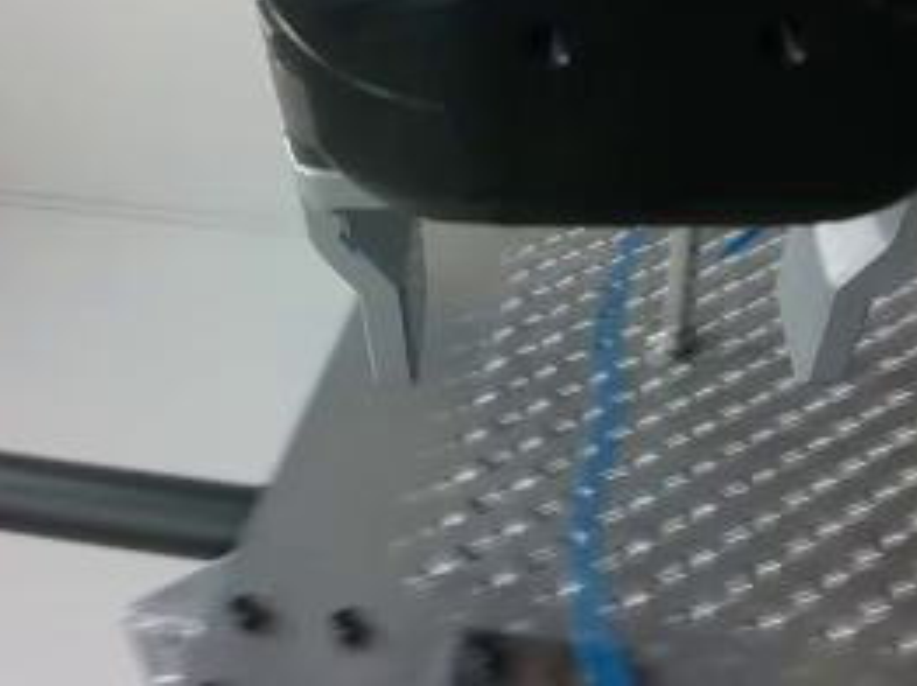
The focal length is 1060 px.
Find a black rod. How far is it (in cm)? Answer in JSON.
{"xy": [145, 512], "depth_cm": 38.7}
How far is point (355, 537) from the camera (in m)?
0.341
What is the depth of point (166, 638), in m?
0.335
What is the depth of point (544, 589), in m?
0.324
